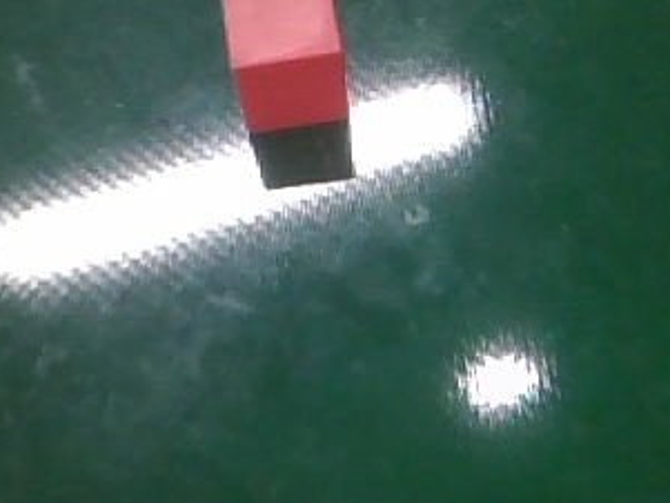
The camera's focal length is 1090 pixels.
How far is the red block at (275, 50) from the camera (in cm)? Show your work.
Real size ~ 3.6 cm
Opposite edges: (229, 58), (341, 41)
Apparent size = sqrt((341 - 229)**2 + (58 - 41)**2) = 113 px
Depth = focal length * real size / apparent size = 1090 * 3.6 / 113 = 34.7 cm
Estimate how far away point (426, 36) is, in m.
0.388
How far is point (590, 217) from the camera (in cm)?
35.7
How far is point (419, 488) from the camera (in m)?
0.326
